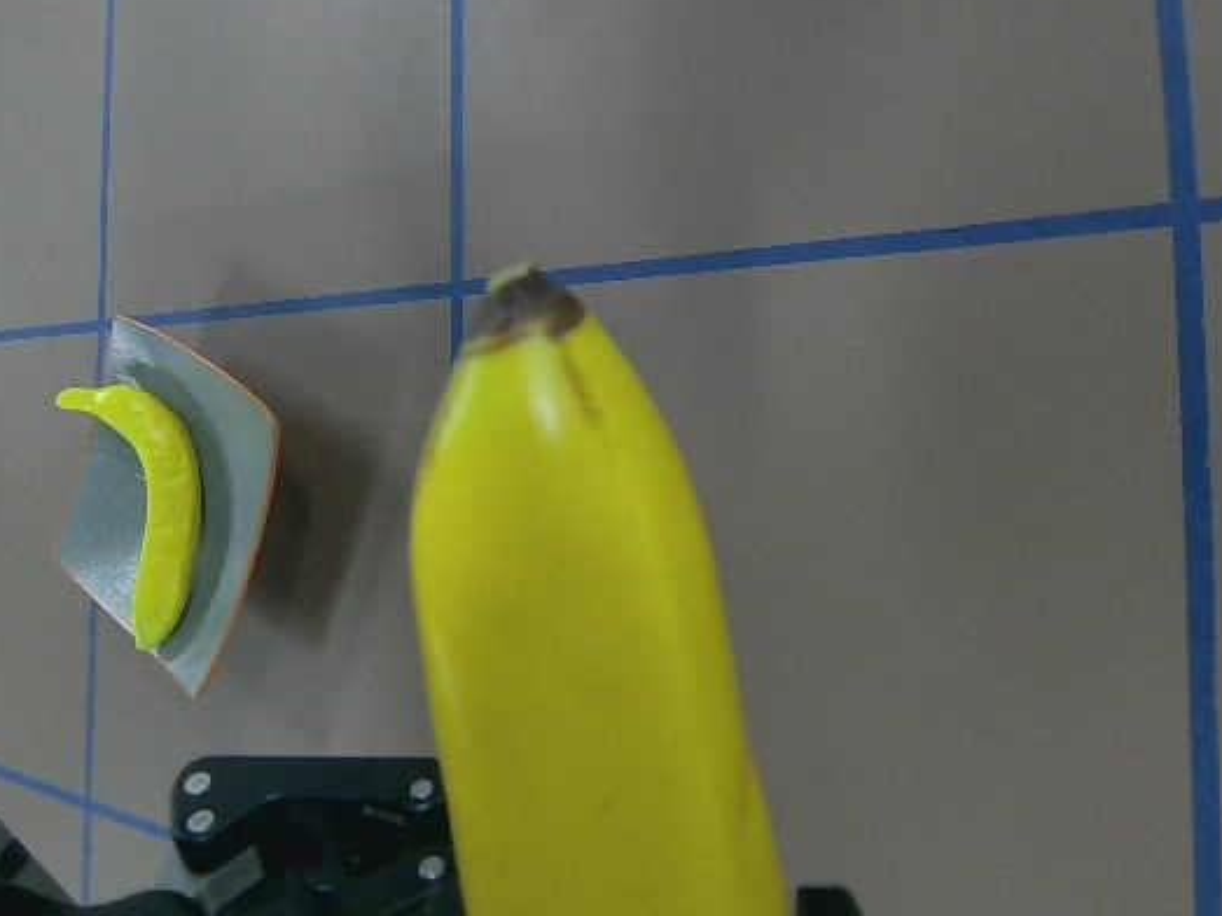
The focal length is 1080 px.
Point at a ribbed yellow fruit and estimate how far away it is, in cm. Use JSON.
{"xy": [601, 776], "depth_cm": 12.1}
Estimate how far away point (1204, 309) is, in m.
0.442
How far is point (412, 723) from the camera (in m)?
0.690
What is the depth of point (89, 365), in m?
0.932
